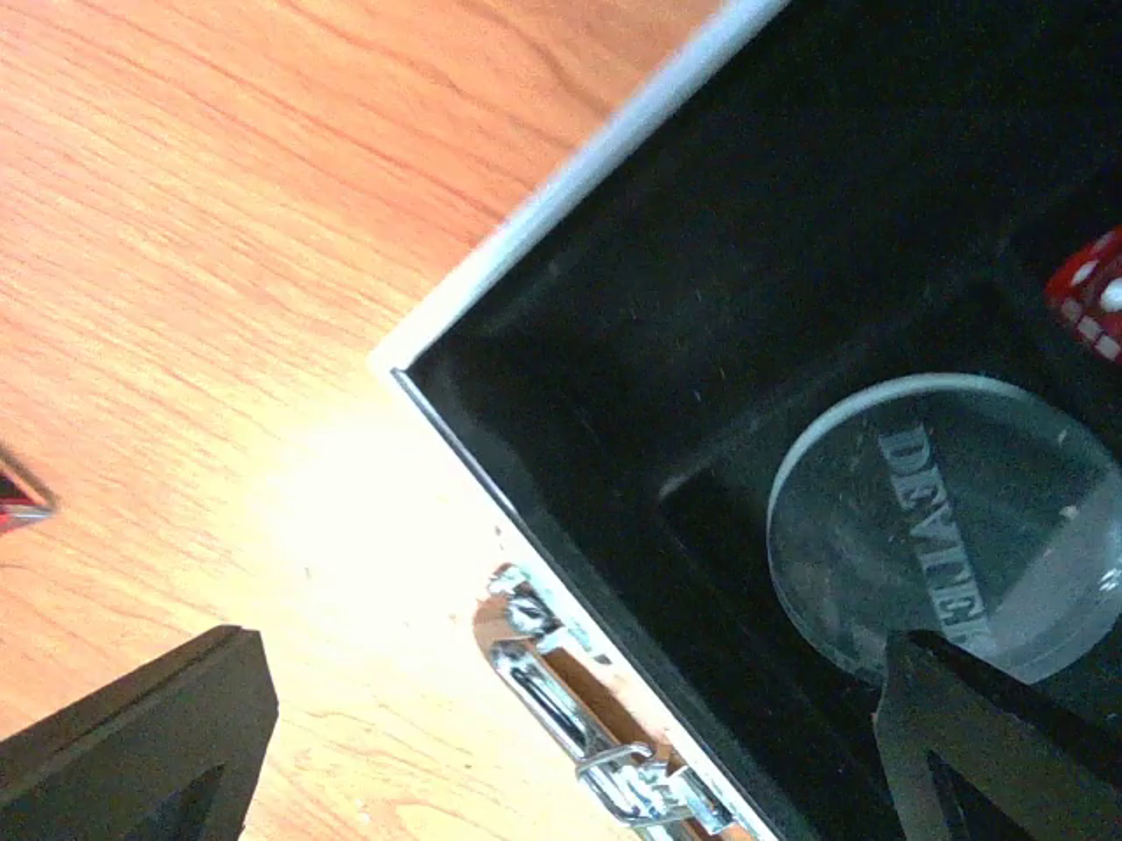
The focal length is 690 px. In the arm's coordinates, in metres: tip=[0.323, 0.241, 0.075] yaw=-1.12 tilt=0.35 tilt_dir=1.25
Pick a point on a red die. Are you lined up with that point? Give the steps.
Red die: at (1084, 289)
Where the gripper would land: (611, 578)
Gap right in the image ≈ 0.073 m
Gap up in the image ≈ 0.051 m
Image right, in the arm's axes = (cos(yaw), sin(yaw)) = (cos(-1.12), sin(-1.12)) = (0.436, -0.900)
Image up, in the arm's axes = (-sin(yaw), cos(yaw)) = (0.900, 0.436)
Move = gap right × image right + gap up × image up = 0.073 × (0.436, -0.900) + 0.051 × (0.900, 0.436) = (0.078, -0.043) m
New position = tip + move = (0.323, 0.241) + (0.078, -0.043) = (0.401, 0.198) m
Distance to move = √(0.078² + (-0.043)²) = 0.089 m
Lined up (within 0.02 m)? 0.089 ≥ 0.02, so no
